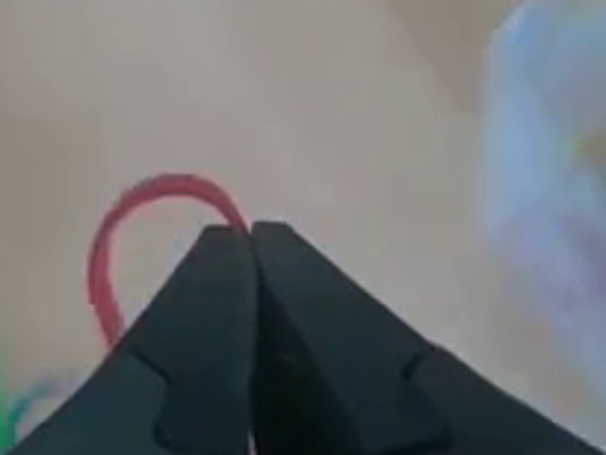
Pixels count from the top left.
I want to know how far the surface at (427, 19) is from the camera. around 325 mm
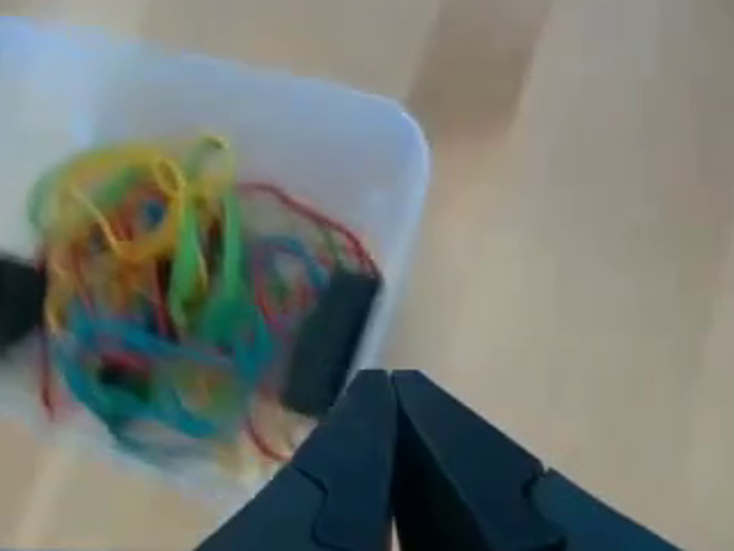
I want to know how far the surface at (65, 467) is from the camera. around 293 mm
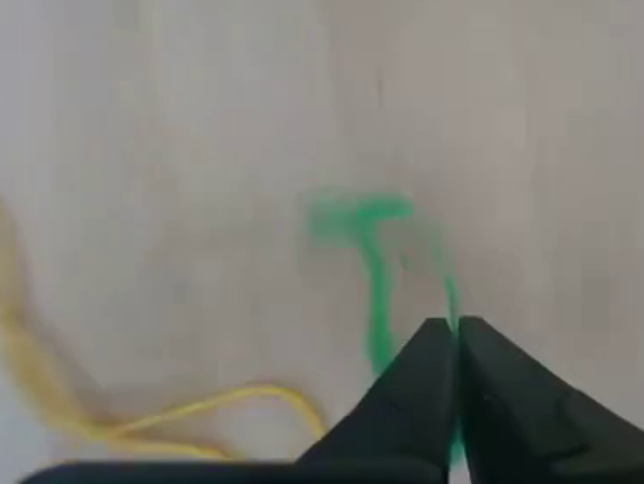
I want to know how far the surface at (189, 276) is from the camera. around 149 mm
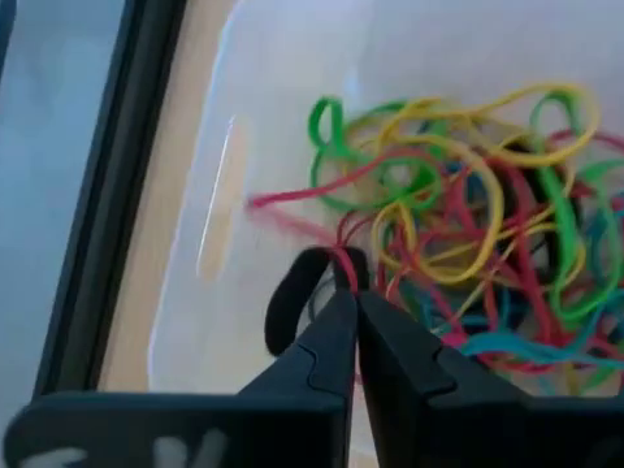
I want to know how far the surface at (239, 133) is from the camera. around 214 mm
